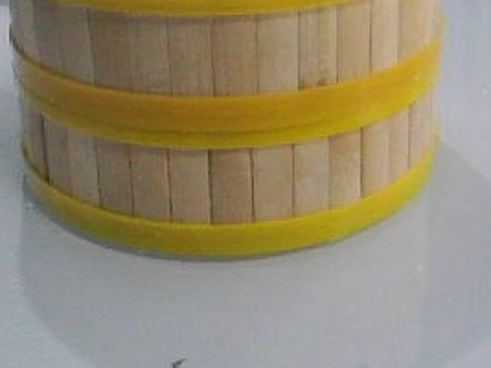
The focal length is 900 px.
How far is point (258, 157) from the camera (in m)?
0.385
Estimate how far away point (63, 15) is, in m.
0.378
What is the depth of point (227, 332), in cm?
36.2
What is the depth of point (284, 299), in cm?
38.1
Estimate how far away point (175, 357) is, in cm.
34.8
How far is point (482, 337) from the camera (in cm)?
35.7
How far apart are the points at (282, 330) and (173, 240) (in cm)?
6.7
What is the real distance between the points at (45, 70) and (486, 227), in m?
0.216
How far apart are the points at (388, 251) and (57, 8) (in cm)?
18.2
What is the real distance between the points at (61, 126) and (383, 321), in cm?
16.4
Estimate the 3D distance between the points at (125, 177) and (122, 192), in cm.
0.8
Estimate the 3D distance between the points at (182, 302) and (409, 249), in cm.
10.6
